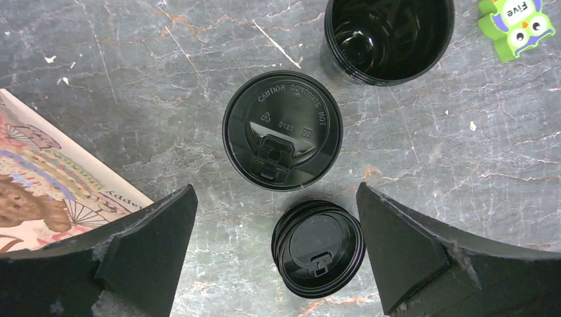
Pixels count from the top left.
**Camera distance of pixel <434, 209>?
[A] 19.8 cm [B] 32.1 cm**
[B]

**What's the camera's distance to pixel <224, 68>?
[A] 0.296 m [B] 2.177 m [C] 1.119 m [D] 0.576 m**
[A]

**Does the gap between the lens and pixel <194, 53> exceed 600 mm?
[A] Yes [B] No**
[B]

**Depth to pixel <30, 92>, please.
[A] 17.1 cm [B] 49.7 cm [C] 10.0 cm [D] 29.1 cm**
[D]

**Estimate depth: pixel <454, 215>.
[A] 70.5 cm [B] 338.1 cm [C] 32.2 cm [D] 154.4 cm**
[C]

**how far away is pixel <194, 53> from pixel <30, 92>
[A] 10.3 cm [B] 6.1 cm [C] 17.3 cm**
[C]

